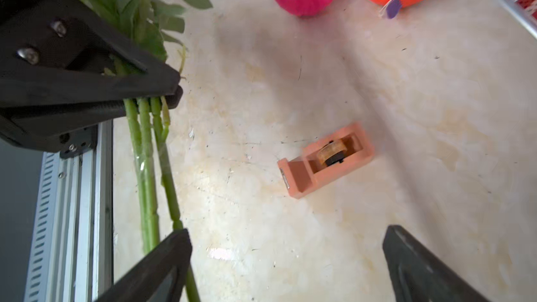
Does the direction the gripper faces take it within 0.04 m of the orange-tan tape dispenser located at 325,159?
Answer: no
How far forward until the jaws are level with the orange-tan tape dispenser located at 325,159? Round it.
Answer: 6 in
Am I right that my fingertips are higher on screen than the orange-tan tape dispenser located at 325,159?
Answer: no
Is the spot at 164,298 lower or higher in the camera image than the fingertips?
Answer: lower
